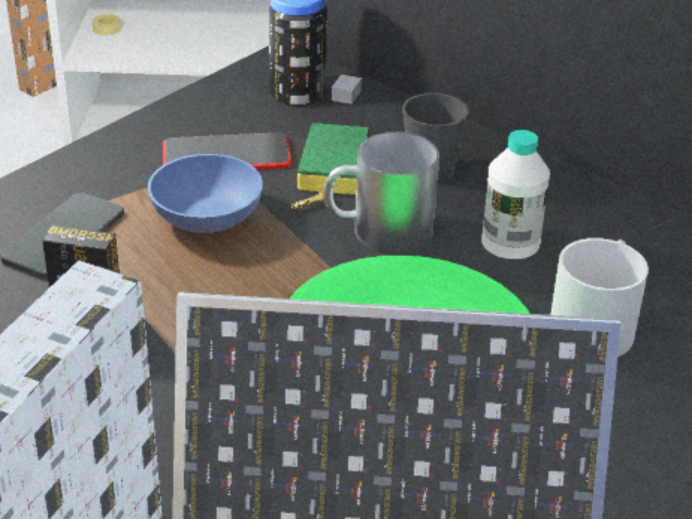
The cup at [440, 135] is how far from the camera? about 1.47 m
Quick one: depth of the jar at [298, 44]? about 1.60 m
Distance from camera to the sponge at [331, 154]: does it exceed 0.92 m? yes
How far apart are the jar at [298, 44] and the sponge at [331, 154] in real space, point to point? about 0.18 m
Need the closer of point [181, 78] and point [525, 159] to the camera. point [525, 159]
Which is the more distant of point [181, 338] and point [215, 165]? point [215, 165]
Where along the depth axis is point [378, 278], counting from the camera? about 1.35 m
